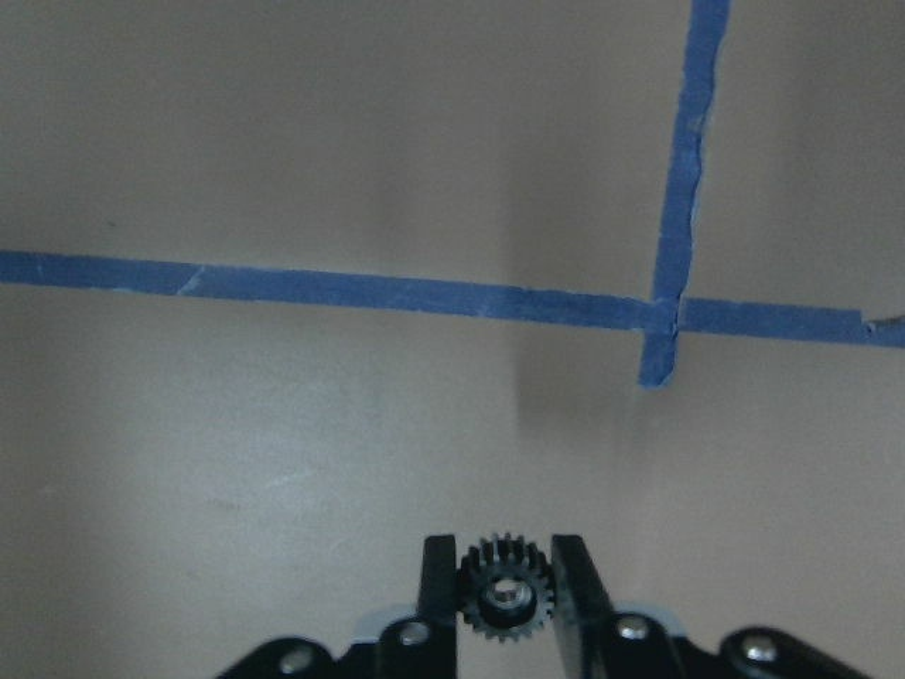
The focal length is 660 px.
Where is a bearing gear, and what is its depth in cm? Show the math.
Pixel: (504, 573)
Edge pixels: (500, 537), (511, 638)
Size in the image = sqrt((511 - 500)**2 + (638 - 537)**2) = 102 px
True size ~ 2.3 cm
Depth = focal length * true size / size in the image = 660 * 2.3 / 102 = 14.9 cm
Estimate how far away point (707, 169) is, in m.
0.18
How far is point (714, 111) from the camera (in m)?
0.18
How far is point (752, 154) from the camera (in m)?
0.18
